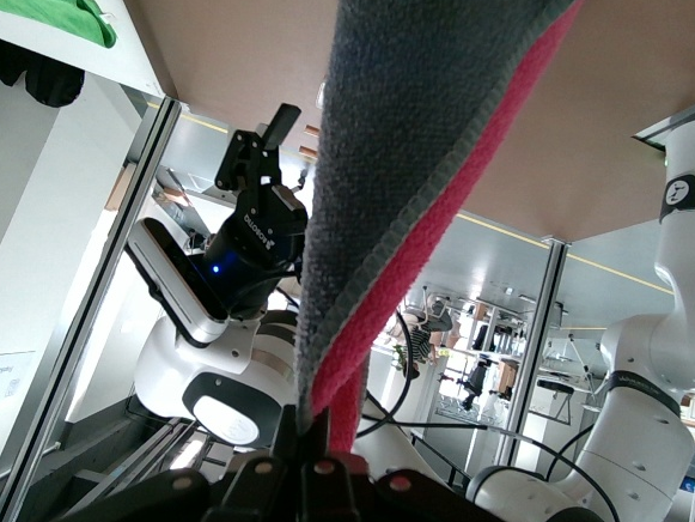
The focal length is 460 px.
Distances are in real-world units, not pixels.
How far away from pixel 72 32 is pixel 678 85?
3.799 feet

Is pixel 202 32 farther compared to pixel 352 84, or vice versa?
pixel 202 32

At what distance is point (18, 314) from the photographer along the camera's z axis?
250.5cm

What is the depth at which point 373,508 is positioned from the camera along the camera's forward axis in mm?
108

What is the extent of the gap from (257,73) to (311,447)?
3.155 feet

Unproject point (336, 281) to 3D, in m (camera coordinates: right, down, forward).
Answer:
(-0.003, 0.006, 0.141)

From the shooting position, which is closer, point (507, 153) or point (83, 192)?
point (507, 153)

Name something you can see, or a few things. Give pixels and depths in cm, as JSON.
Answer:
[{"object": "towel", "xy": [431, 153], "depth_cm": 13.6}]

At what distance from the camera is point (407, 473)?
4.36 inches

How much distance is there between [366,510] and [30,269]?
9.636 ft

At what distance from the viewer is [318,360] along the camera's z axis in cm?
14.3

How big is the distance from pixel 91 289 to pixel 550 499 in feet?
3.443

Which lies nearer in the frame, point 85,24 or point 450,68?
point 450,68

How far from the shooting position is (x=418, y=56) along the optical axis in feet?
0.437

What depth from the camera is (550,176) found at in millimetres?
1017

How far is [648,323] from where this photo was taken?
0.652m

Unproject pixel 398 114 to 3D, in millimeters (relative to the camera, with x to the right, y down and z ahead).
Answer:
(15, -43, 135)

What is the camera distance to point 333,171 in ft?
0.459
